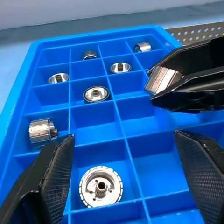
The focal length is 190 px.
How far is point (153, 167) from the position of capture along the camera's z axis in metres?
0.19

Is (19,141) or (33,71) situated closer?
(19,141)

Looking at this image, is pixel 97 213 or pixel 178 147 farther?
pixel 97 213

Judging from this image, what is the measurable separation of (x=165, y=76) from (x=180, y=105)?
0.03m

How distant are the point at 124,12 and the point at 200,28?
0.24 metres

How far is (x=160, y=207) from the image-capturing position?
0.469 feet

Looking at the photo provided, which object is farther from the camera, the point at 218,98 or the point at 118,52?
the point at 118,52

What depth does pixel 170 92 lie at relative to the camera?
115 mm

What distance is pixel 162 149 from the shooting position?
19.2cm

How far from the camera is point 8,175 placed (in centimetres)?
14.3

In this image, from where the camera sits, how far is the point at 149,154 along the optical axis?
195 millimetres

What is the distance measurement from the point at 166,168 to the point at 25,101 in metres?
0.17

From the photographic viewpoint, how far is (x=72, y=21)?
1.764 ft

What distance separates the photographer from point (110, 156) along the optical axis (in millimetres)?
184

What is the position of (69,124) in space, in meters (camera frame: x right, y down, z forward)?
(-0.045, 0.014, 0.194)

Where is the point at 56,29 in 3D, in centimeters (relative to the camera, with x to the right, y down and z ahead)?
(-15.2, -22.8, 50.1)

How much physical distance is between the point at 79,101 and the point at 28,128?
8.2cm

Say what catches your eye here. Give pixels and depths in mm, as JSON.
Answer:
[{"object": "seated roller", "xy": [101, 187], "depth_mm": 157}]
